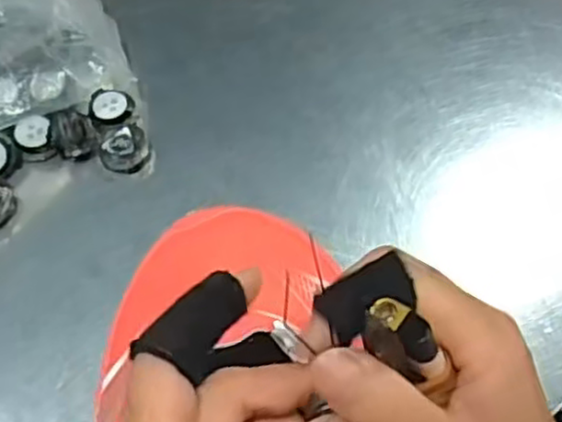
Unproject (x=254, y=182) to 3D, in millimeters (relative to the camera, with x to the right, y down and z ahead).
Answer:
(-15, -18, 426)

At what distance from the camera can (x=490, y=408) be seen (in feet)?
0.783

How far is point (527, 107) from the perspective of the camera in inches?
17.61

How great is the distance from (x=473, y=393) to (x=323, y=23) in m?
0.305

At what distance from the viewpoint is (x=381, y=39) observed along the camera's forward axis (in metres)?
0.463

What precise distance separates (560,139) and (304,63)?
0.583 ft

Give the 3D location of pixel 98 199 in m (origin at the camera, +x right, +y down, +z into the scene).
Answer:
(-0.103, -0.009, 0.423)

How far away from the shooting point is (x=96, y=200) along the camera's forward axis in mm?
423

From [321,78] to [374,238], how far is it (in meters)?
0.117

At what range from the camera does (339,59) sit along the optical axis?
1.509 feet

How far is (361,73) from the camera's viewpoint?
45.5 centimetres

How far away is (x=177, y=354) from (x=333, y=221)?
19.3 centimetres

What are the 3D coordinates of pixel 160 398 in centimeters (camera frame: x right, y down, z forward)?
(-3.5, 5.6, 22.8)

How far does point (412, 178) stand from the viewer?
0.429 meters

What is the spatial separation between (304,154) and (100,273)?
133 millimetres

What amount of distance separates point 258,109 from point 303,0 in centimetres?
9.5

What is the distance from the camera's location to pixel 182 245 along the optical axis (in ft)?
1.301

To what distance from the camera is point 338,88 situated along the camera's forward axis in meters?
0.451
